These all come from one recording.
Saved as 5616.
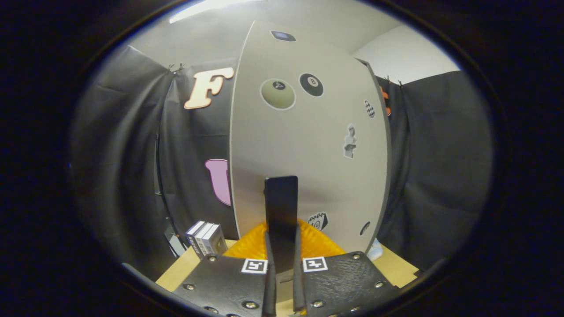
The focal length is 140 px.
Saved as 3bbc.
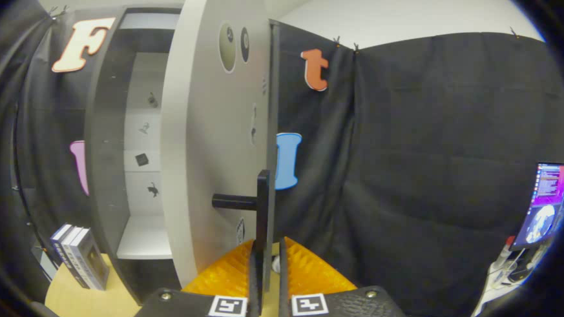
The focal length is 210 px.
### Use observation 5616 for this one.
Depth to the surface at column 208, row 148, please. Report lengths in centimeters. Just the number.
63.8

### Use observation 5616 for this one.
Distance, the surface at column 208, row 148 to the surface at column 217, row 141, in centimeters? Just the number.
6.3

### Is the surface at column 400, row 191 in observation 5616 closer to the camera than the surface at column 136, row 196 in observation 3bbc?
No

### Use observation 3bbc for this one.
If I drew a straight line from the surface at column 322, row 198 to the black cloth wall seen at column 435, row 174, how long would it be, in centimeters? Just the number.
63.9

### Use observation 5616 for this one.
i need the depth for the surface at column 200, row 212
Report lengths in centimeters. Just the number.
64.7

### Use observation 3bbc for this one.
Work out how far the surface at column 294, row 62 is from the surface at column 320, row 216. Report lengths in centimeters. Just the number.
100.8

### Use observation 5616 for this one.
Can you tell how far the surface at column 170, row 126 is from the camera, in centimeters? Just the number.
59.6

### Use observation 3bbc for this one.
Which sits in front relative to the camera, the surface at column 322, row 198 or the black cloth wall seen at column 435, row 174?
black cloth wall seen at column 435, row 174

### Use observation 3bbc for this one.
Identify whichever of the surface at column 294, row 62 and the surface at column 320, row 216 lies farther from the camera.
surface at column 320, row 216

